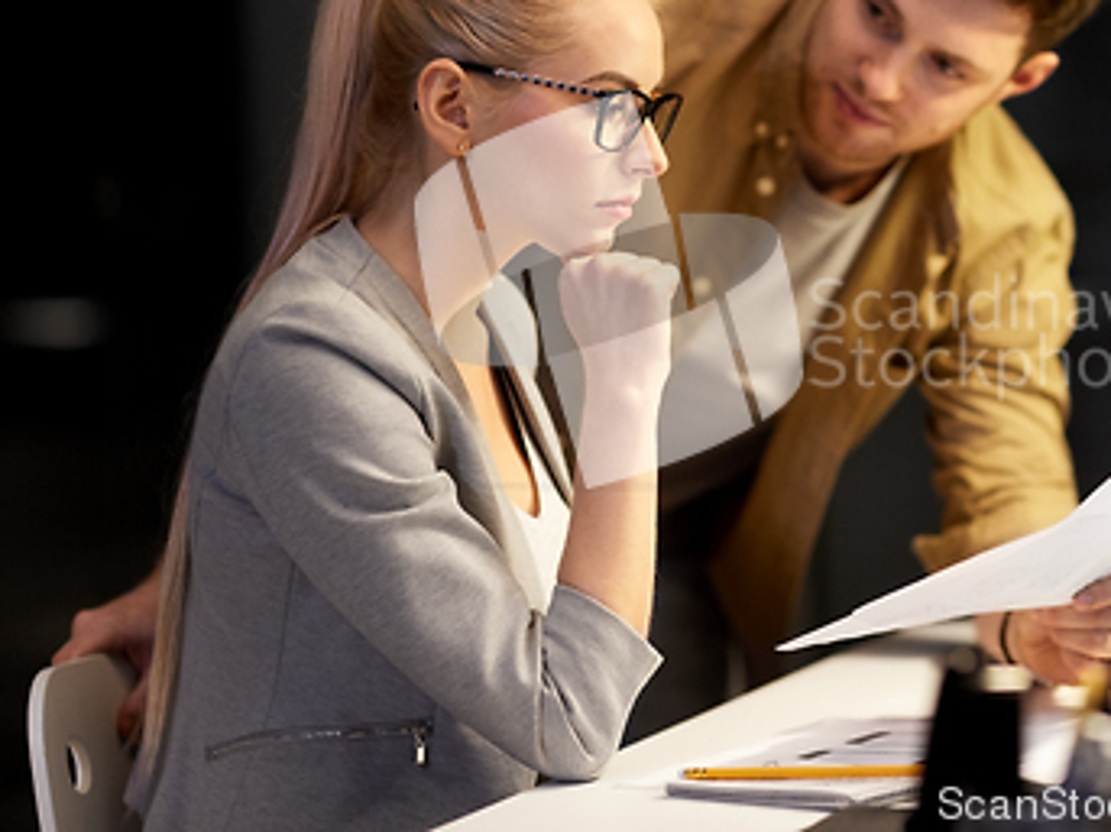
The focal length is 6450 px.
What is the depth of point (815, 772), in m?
3.581
